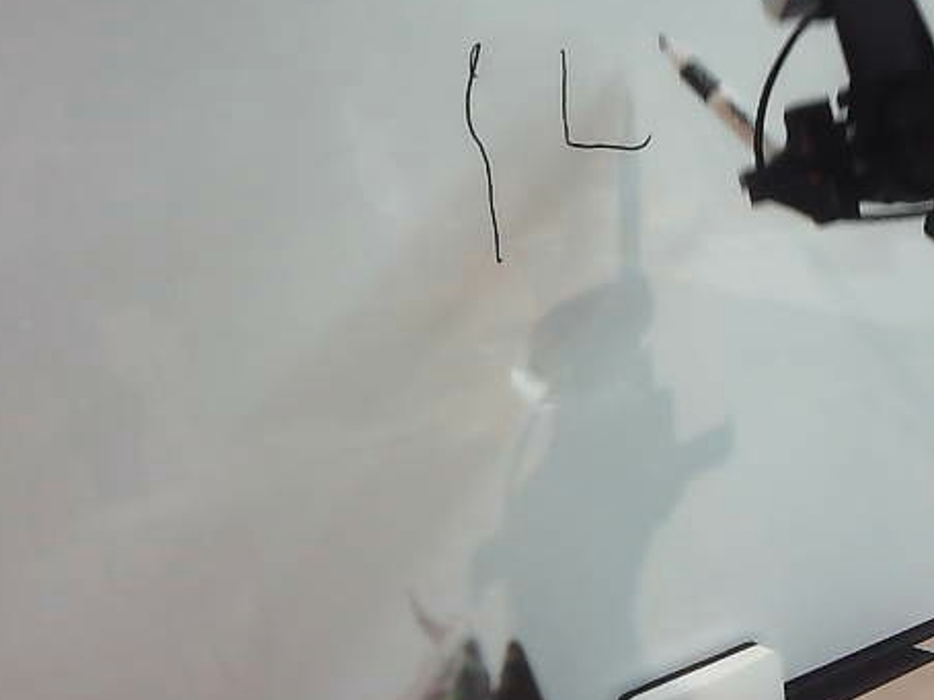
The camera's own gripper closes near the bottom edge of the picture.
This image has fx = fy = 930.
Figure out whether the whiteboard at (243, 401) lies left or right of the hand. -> Left, as far as I can tell.
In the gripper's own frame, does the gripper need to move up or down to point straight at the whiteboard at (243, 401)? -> Shift down.
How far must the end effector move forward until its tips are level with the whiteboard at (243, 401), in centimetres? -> 35.3 centimetres forward.
